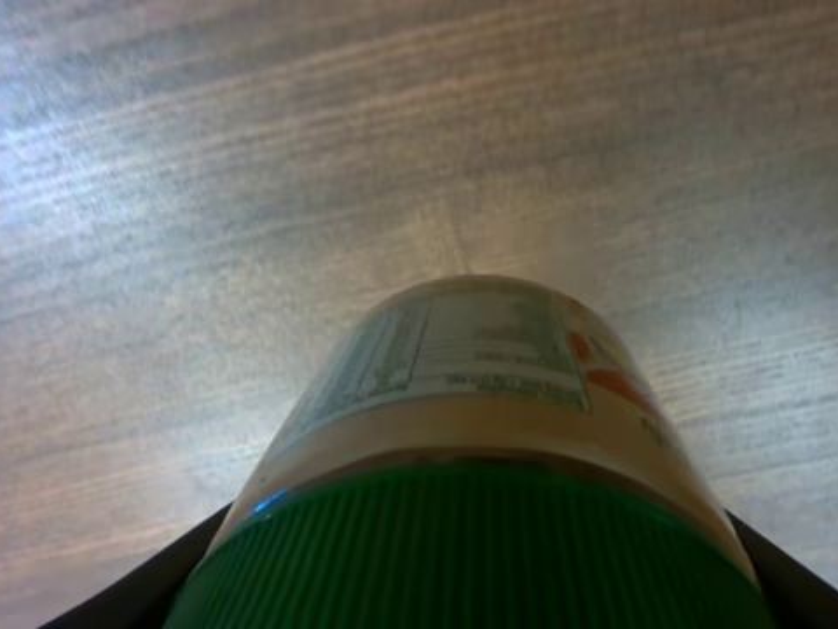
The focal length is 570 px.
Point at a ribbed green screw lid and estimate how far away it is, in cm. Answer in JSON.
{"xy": [456, 544], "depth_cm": 5.1}
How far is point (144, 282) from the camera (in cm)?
17.0
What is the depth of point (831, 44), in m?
0.149
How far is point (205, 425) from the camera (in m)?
0.194
